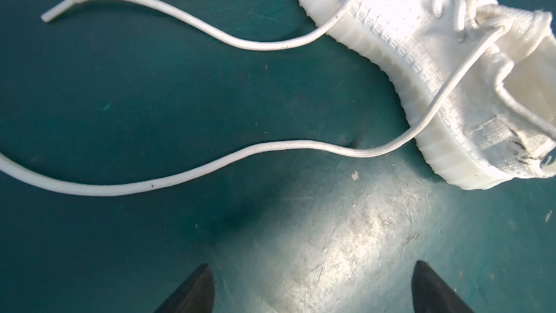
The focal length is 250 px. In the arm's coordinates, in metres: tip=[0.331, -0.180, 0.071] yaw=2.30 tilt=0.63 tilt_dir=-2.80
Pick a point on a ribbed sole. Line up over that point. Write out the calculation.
Ribbed sole: at (451, 163)
Going straight down, the gripper lands at: (282, 227)
Offset right in the picture ≈ 0.106 m
Offset up in the picture ≈ 0.036 m
Picture right, in the arm's axes = (cos(yaw), sin(yaw)) = (cos(2.30), sin(2.30)) = (-0.666, 0.746)
Picture up, in the arm's axes = (-sin(yaw), cos(yaw)) = (-0.746, -0.666)
Move = offset right · picture right + offset up · picture up = 0.106 · (-0.666, 0.746) + 0.036 · (-0.746, -0.666) = (-0.097, 0.055) m
New position = tip + move = (0.331, -0.180) + (-0.097, 0.055) = (0.234, -0.125) m
Distance to move = √((-0.097)² + 0.055²) = 0.112 m
Lined up before moving (within 0.02 m)? 0.112 ≥ 0.02, so no
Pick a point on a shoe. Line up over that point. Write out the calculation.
Shoe: at (533, 101)
Going straight down, the gripper lands at: (282, 227)
Offset right in the picture ≈ 0.123 m
Offset up in the picture ≈ 0.067 m
Picture right, in the arm's axes = (cos(yaw), sin(yaw)) = (cos(2.30), sin(2.30)) = (-0.666, 0.746)
Picture up, in the arm's axes = (-sin(yaw), cos(yaw)) = (-0.746, -0.666)
Move = offset right · picture right + offset up · picture up = 0.123 · (-0.666, 0.746) + 0.067 · (-0.746, -0.666) = (-0.132, 0.047) m
New position = tip + move = (0.331, -0.180) + (-0.132, 0.047) = (0.199, -0.133) m
Distance to move = √((-0.132)² + 0.047²) = 0.140 m
Lined up before moving (within 0.02 m)? 0.140 ≥ 0.02, so no
